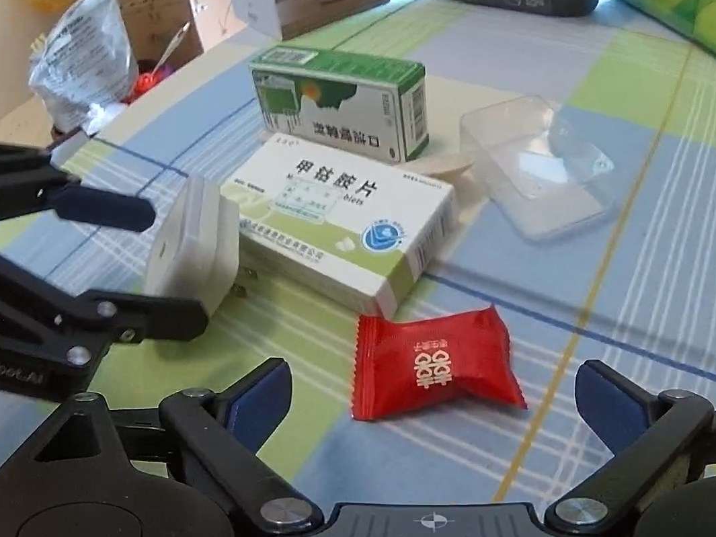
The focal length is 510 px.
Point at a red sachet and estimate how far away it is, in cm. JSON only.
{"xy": [421, 363], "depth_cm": 18.6}
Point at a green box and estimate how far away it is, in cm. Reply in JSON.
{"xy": [358, 103], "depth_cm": 27.6}
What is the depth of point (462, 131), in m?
0.285
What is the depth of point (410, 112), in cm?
27.8
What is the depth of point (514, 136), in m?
0.305
